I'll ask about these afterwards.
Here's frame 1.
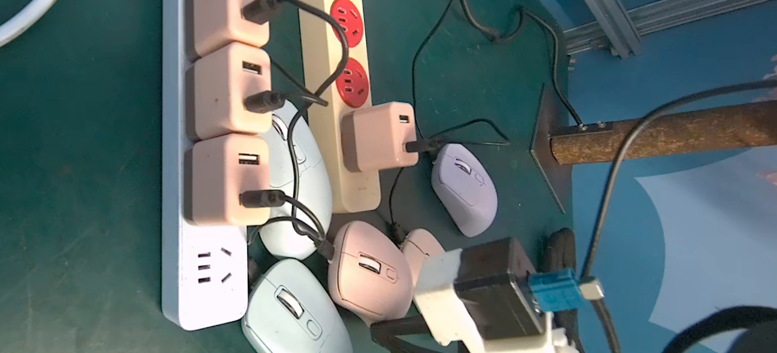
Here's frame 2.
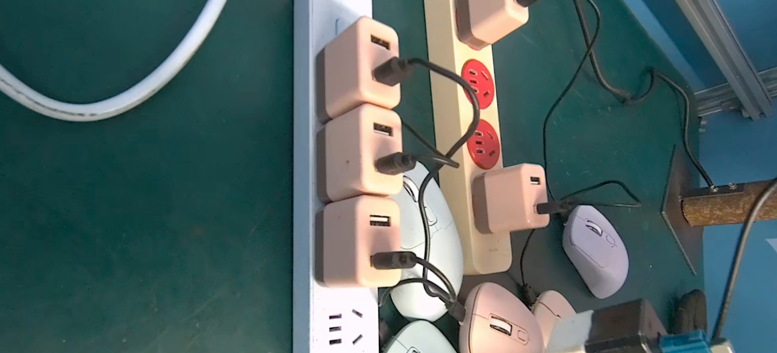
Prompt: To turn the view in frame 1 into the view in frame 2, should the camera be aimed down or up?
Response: up

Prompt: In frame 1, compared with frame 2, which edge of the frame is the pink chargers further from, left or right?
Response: right

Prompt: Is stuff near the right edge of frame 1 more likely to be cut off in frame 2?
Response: yes

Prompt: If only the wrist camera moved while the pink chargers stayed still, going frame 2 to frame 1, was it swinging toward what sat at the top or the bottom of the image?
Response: the bottom

